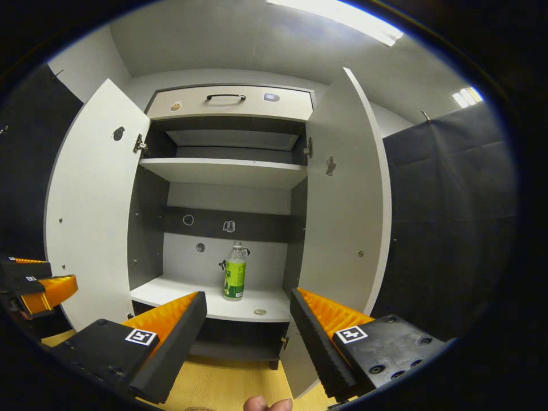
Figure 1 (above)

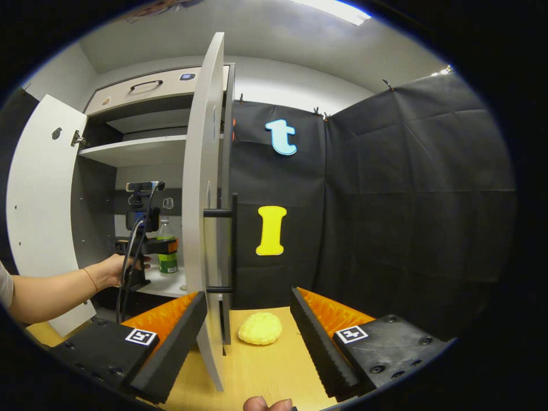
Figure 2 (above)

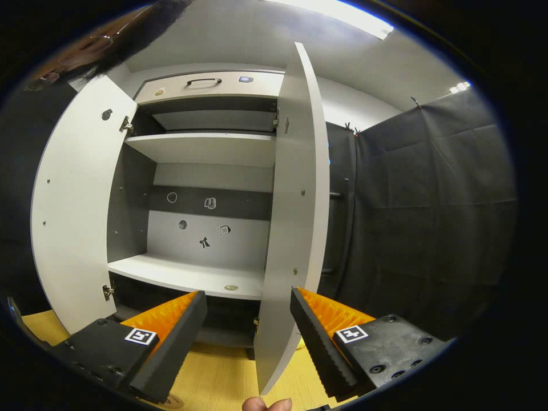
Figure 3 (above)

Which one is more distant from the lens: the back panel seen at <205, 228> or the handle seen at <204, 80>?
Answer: the back panel
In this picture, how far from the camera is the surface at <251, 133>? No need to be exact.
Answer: 74 centimetres
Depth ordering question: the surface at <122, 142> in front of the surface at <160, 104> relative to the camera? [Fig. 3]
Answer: yes
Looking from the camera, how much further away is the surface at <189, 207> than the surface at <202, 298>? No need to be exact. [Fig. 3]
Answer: 56 centimetres
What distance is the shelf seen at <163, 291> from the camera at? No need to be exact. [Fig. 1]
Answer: 45 centimetres
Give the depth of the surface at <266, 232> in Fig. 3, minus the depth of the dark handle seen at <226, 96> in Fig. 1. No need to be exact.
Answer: 27 centimetres
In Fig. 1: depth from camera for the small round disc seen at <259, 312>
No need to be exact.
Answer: 45 centimetres
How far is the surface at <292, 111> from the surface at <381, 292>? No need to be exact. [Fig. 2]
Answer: 141 centimetres
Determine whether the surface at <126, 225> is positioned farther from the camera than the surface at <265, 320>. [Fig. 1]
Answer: no
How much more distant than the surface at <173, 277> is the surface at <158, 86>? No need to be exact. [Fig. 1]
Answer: 62 centimetres
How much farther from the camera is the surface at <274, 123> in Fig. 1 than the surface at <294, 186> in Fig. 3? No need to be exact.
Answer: 24 centimetres
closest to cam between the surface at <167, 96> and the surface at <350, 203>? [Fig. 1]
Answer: the surface at <350, 203>
